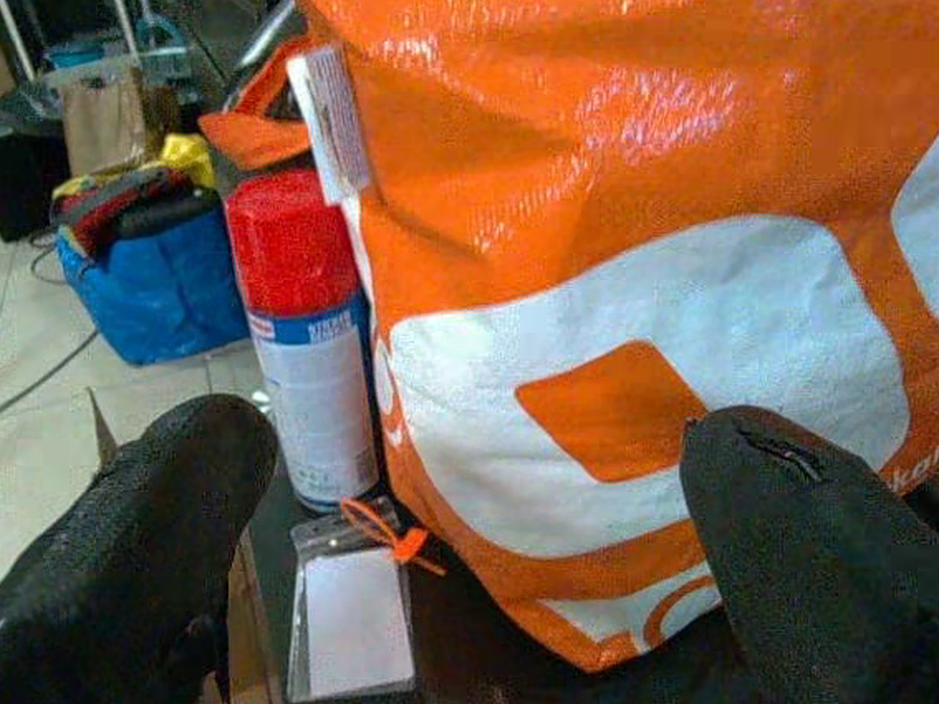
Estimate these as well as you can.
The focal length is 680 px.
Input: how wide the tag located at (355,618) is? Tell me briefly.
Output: Something like 64 mm.
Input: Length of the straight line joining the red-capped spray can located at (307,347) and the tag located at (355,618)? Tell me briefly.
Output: Around 151 mm.
